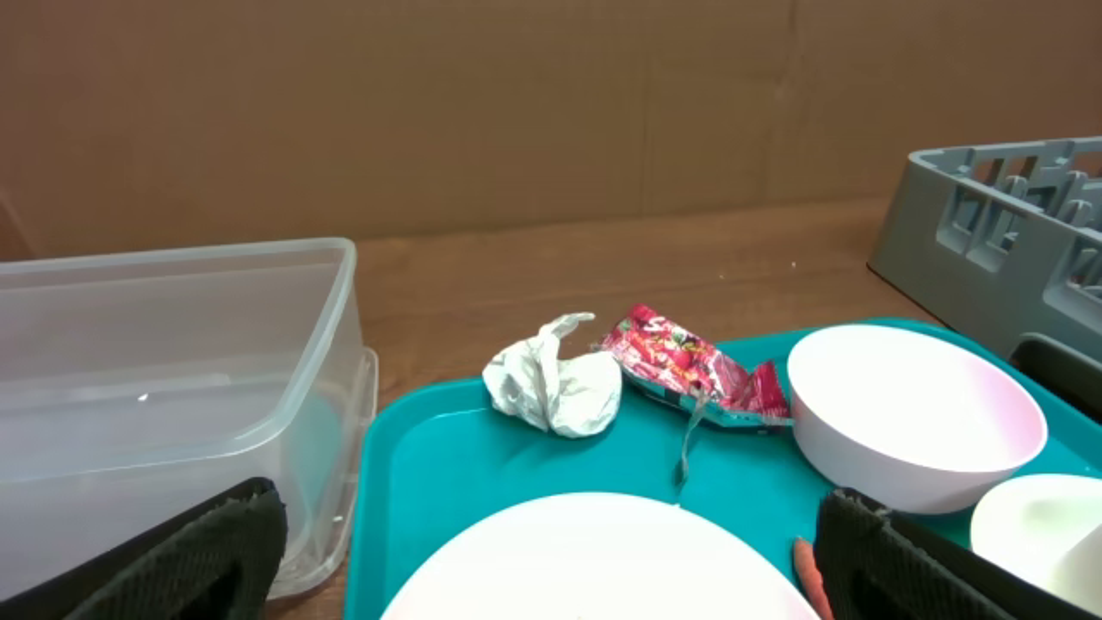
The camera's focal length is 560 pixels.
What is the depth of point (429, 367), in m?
0.409
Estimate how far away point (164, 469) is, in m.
0.199
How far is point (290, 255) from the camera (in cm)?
34.5
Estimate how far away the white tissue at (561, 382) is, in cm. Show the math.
Physical size ≈ 7.5 cm
Opposite edges: (502, 411), (613, 358)
Size in pixels = √((613 - 502)² + (411 - 358)²) = 123 px
Distance = focal length × physical size / size in pixels = 560 × 7.5 / 123 = 34.1 cm
